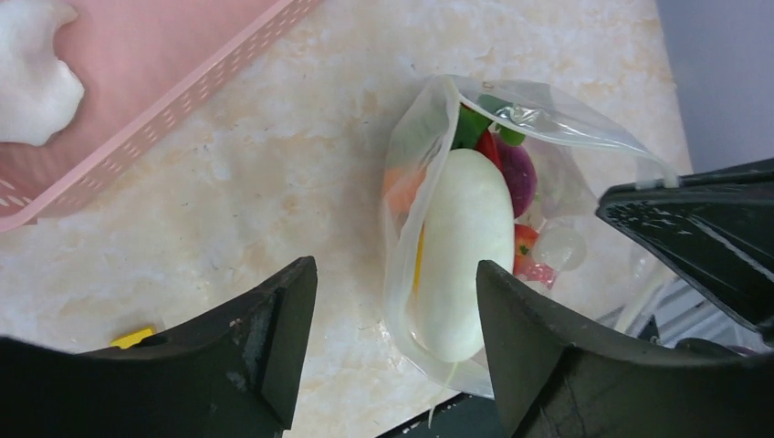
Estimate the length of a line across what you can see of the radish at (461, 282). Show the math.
True size ~ 12.3 cm
Endpoints: (448, 361), (483, 156)
Size in pixels = sqrt((483 - 448)**2 + (361 - 156)**2) = 208 px
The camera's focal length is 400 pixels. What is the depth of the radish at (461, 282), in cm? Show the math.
Distance from the camera = focal length * true size / size in pixels = 400 * 12.3 / 208 = 23.7 cm
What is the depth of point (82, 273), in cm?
25.8
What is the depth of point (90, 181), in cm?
22.5
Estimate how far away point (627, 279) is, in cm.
46.2
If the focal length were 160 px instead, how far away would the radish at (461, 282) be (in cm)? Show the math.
Distance from the camera = focal length * true size / size in pixels = 160 * 12.3 / 208 = 9.5 cm
